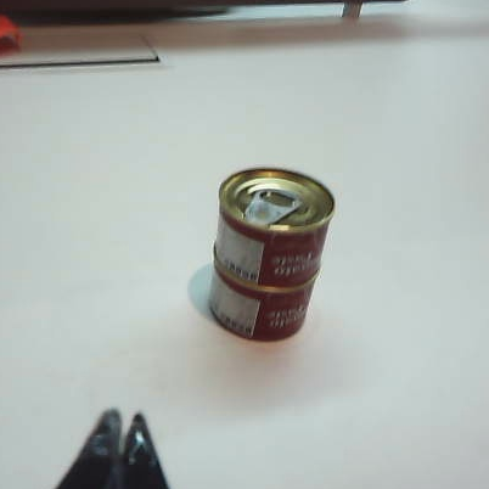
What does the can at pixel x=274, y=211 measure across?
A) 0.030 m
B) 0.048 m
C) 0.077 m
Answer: B
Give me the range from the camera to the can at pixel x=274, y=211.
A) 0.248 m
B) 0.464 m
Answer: A
